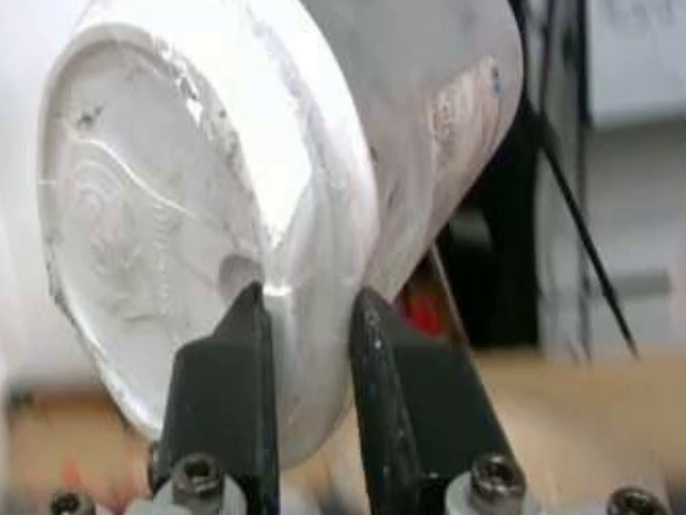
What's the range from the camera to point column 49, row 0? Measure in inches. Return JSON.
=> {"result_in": 30.8}
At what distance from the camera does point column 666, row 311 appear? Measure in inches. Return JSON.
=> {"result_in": 104.3}
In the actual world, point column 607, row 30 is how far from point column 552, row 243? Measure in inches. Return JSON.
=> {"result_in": 22.2}
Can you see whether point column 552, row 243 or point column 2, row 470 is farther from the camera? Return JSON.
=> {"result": "point column 552, row 243"}
